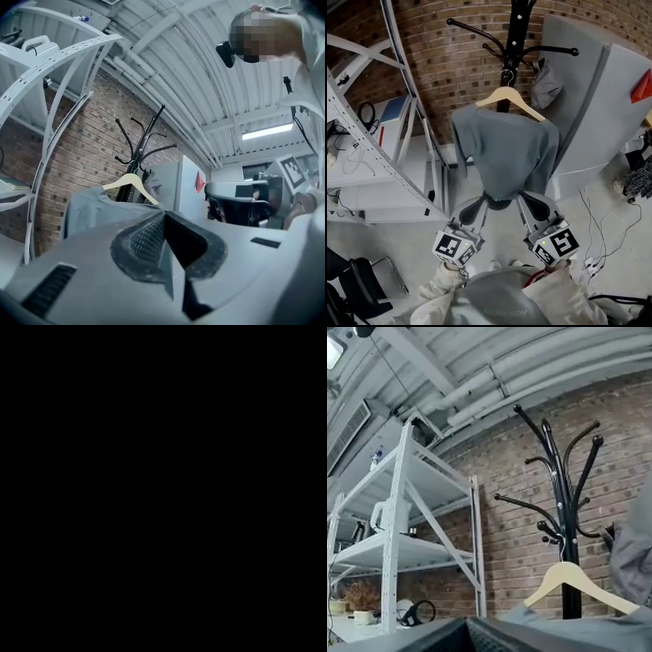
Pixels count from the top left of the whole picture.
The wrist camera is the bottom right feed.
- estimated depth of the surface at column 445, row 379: 53.7 inches
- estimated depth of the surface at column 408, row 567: 51.3 inches
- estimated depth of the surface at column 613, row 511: 34.3 inches
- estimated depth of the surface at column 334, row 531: 41.7 inches
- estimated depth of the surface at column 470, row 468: 60.3 inches
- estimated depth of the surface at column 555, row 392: 55.6 inches
